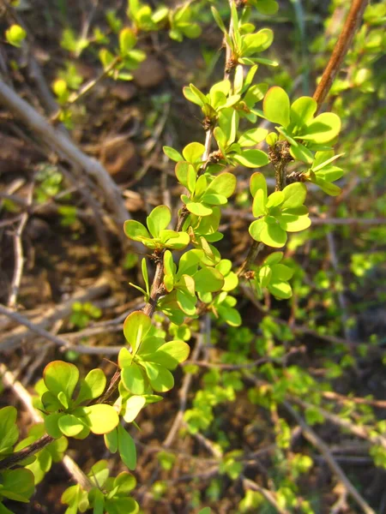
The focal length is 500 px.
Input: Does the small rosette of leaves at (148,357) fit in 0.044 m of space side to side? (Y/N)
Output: Y
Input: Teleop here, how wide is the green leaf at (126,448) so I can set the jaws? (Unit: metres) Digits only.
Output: 0.005
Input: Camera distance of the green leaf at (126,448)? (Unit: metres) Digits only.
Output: 0.157
